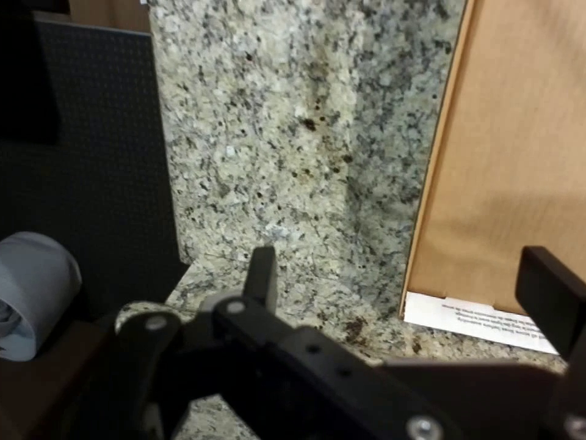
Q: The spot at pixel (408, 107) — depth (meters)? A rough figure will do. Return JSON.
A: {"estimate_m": 0.34}
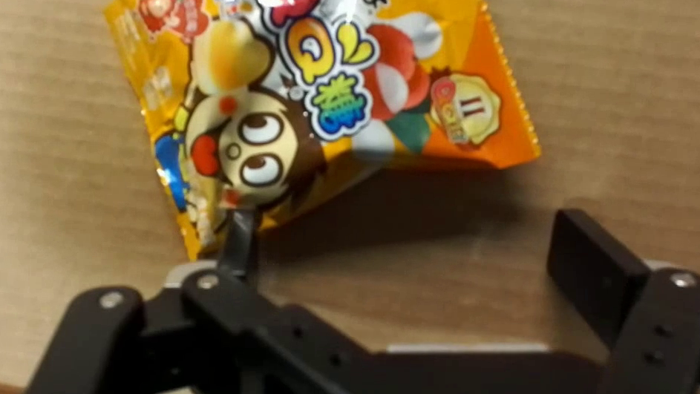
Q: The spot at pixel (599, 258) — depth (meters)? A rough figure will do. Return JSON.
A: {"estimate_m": 0.14}
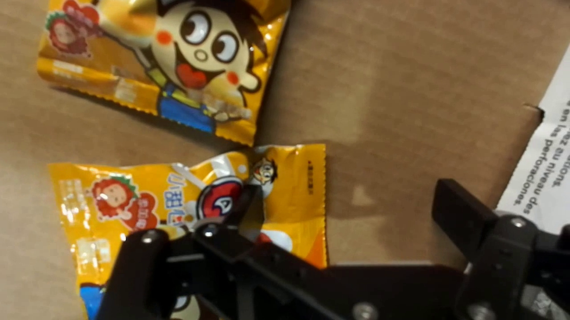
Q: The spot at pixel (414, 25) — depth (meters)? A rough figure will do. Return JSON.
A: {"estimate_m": 0.14}
